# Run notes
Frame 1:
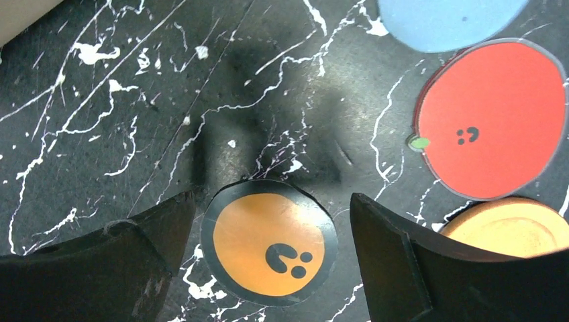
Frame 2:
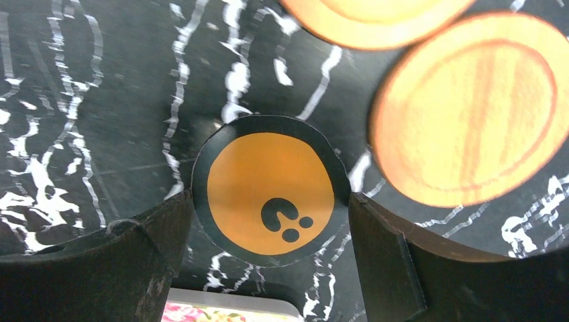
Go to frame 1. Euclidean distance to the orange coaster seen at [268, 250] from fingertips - 0.05 meters
